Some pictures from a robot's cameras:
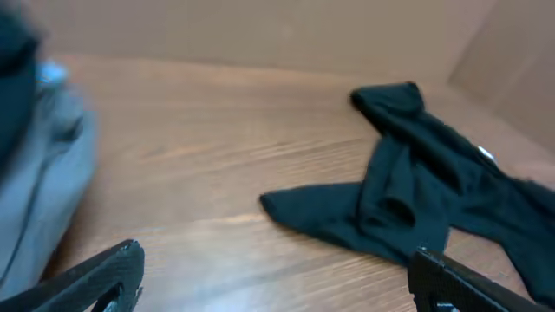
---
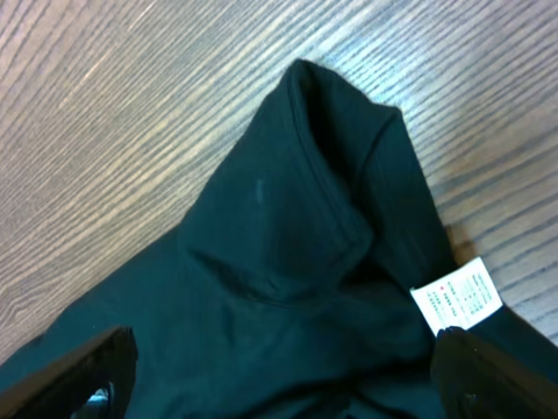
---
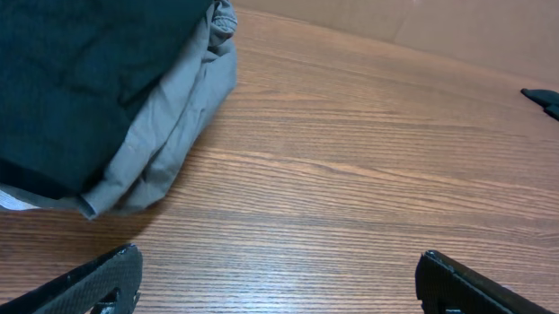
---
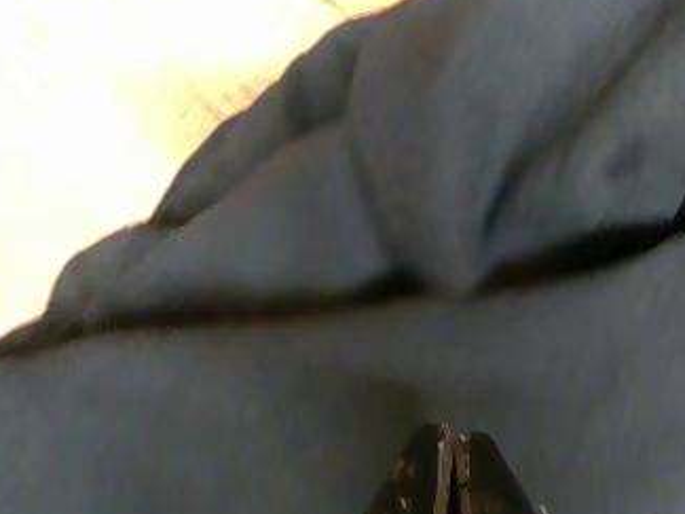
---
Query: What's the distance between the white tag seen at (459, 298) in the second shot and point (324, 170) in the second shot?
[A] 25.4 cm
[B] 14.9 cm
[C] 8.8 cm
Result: C
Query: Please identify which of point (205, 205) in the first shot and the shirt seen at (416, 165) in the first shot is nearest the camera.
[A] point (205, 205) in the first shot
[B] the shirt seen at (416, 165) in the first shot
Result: A
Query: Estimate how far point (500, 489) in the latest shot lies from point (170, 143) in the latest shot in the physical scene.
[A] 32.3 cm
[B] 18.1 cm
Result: A
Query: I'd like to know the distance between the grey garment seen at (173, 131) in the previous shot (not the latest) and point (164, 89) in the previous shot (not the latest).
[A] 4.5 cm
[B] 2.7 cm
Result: B
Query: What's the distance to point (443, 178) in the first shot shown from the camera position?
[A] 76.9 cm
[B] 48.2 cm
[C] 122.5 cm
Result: B
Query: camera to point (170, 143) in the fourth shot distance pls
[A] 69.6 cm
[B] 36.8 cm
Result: B
